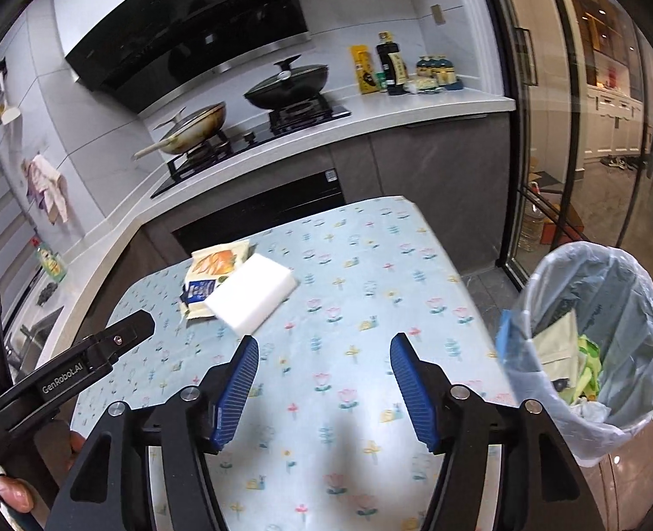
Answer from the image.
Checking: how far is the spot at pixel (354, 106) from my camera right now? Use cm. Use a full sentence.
The spot at pixel (354, 106) appears at a camera distance of 83.7 centimeters.
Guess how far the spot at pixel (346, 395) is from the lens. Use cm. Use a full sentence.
In camera coordinates, the spot at pixel (346, 395) has a depth of 21.8 centimeters.
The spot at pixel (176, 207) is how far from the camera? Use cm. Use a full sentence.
Along the camera's viewing axis, the spot at pixel (176, 207) is 75.6 centimeters out.
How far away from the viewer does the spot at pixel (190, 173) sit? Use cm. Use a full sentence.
The distance between the lens and the spot at pixel (190, 173) is 83.5 centimeters.
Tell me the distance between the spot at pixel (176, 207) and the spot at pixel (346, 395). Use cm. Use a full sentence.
A string stretched from the spot at pixel (176, 207) to the spot at pixel (346, 395) would measure 79.7 centimeters.
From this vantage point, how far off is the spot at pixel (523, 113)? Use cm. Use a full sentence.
The estimated depth of the spot at pixel (523, 113) from the camera is 61.0 centimeters.
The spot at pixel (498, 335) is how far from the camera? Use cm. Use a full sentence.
Seen from the camera, the spot at pixel (498, 335) lies at a depth of 26.7 centimeters.
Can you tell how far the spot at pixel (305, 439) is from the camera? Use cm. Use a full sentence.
The spot at pixel (305, 439) appears at a camera distance of 19.6 centimeters.
